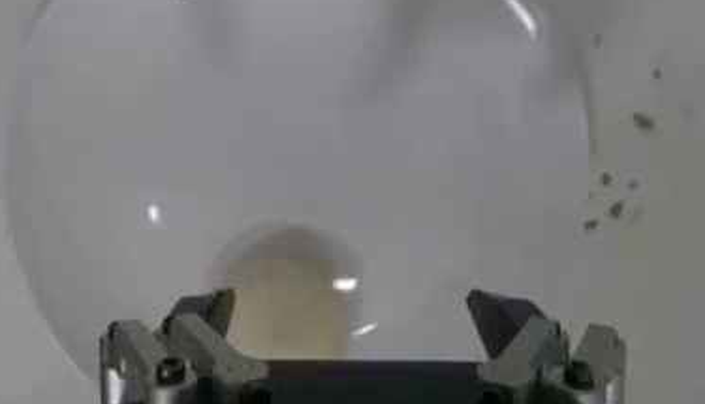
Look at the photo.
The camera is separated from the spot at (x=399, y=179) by three hundred fifty-eight millimetres.
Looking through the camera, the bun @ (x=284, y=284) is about three hundred fifty-six millimetres away.
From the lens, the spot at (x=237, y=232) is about three hundred forty-eight millimetres away.
